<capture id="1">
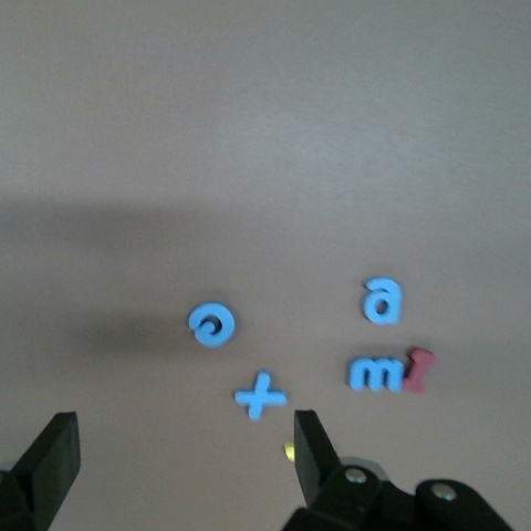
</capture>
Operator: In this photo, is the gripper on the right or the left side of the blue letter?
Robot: left
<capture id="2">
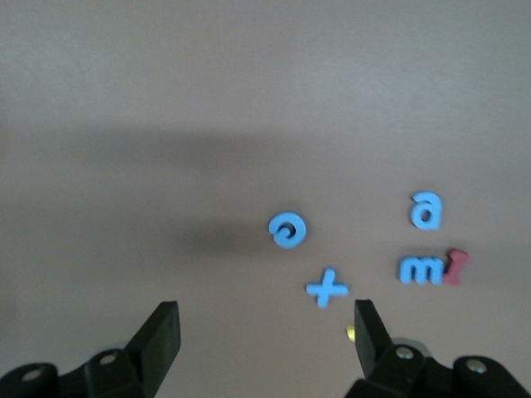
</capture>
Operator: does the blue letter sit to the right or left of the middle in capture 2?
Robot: right
